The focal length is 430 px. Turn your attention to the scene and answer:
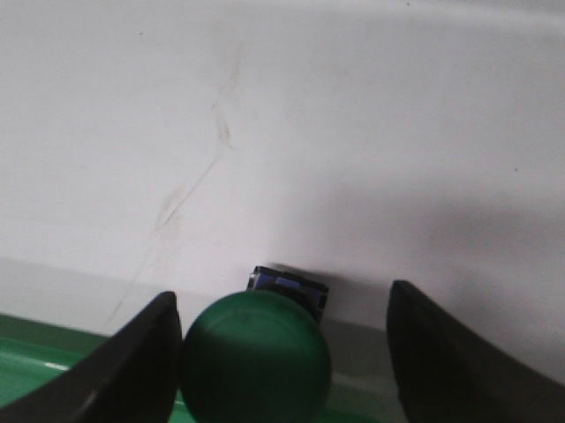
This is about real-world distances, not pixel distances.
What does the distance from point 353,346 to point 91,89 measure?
0.533ft

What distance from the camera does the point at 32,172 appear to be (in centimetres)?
20.0

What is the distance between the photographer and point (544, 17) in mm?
184

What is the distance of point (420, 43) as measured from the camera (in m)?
0.19

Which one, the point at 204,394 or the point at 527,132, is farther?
the point at 527,132

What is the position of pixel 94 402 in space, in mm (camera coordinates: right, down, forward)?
(-28, 31, 67)

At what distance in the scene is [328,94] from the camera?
0.19 m

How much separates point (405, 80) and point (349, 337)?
0.11 meters

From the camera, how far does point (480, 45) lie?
0.609ft

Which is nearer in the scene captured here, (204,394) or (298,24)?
(204,394)

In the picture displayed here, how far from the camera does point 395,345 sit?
0.355ft

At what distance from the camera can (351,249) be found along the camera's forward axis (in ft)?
0.60

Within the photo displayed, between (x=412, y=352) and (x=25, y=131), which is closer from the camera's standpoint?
(x=412, y=352)

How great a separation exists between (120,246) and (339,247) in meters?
0.10

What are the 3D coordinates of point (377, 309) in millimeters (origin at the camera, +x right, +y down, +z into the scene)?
(40, 45, 179)

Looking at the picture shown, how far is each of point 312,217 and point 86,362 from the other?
0.390 feet

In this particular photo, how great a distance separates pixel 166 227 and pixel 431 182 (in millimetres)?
115

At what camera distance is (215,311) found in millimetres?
111

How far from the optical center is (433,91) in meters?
0.19

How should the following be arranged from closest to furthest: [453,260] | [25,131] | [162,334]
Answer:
[162,334], [453,260], [25,131]

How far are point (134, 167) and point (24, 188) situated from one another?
52 mm

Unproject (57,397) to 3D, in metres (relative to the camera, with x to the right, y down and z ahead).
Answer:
(-0.035, 0.031, 0.069)

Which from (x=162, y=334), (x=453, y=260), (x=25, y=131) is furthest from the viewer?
(x=25, y=131)
